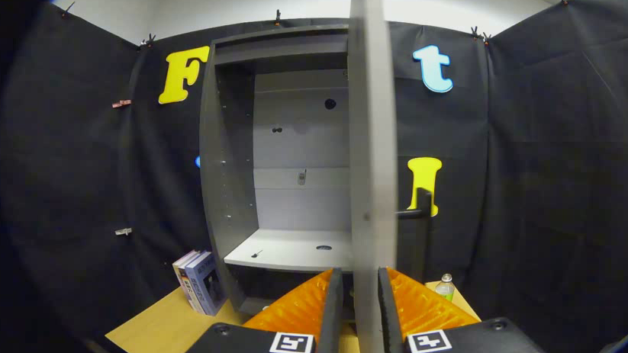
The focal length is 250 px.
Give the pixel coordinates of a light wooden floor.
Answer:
(168, 331)

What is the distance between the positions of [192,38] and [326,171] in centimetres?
100.9

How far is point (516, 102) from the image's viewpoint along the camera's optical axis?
0.827m

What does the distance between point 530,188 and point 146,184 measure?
5.660ft

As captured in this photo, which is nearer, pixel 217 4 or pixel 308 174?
pixel 308 174

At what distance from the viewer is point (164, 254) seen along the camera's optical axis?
979 mm

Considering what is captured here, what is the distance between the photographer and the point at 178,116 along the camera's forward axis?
0.960 m

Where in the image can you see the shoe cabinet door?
(371, 169)

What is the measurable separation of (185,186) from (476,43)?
63.06 inches

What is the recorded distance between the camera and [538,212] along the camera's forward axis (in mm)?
733

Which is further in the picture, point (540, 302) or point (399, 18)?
point (399, 18)

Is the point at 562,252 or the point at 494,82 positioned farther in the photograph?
the point at 494,82

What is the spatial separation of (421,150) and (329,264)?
73.7cm

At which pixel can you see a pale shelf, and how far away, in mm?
[290,249], 619 mm

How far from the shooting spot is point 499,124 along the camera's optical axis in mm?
955

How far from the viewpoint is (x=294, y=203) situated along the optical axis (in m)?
0.796

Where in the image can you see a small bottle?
[446, 286]

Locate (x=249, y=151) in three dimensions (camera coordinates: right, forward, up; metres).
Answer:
(-0.207, 0.769, 0.088)

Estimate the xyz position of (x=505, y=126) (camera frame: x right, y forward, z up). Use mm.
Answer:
(904, 916, 272)

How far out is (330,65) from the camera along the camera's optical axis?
657 millimetres

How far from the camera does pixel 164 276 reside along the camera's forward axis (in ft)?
3.185

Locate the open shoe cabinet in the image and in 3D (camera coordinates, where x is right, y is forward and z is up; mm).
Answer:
[233, 185], at (-223, 662, -30)
